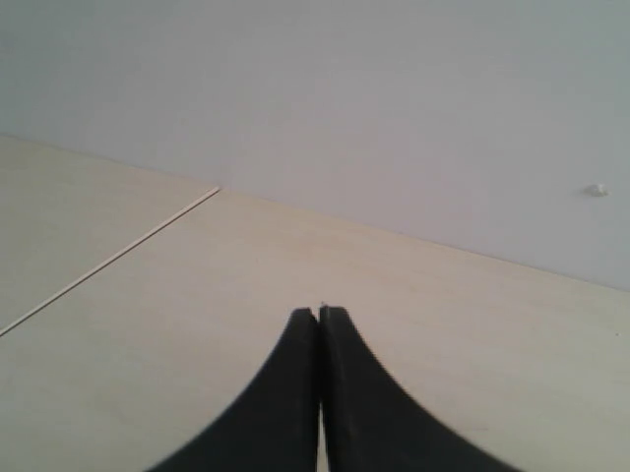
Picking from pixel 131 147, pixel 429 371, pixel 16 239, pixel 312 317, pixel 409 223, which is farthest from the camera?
pixel 131 147

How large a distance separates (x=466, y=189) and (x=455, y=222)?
0.05 meters

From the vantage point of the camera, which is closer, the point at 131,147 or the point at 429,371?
the point at 429,371

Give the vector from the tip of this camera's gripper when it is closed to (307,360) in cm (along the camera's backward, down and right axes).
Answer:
(2.9, -0.5, -0.3)

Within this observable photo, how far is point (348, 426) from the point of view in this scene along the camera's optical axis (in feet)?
0.23

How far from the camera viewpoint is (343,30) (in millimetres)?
571

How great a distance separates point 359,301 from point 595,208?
12.28 inches

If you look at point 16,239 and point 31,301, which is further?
point 16,239

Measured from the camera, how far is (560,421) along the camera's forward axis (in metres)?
0.40

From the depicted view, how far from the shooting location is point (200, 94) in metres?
0.67

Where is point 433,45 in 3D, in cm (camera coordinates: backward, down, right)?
(-55.1, -19.1, 13.6)

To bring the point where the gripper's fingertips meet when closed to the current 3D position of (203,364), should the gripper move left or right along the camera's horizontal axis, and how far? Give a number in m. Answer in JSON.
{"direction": "left", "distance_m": 0.093}

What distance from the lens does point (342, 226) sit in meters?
0.69

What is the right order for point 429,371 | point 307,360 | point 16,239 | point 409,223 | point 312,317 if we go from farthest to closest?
point 409,223 → point 16,239 → point 429,371 → point 312,317 → point 307,360

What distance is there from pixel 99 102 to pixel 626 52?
26.53 inches

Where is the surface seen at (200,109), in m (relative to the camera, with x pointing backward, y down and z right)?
(-0.678, -0.146, -0.157)

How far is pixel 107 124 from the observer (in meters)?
0.74

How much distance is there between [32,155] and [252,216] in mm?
372

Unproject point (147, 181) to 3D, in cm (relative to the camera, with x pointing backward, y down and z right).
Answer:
(-73.4, -4.9, -25.1)

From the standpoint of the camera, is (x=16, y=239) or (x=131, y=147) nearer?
(x=16, y=239)

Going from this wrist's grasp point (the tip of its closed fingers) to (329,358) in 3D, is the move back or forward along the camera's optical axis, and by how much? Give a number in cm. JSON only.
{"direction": "back", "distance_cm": 2.8}

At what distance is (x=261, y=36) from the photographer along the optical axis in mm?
601

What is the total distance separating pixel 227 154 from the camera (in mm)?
704

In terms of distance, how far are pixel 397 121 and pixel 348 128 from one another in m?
0.06

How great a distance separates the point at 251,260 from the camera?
22.30 inches

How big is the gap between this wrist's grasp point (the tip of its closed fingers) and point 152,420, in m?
0.28

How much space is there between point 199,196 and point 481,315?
418 millimetres
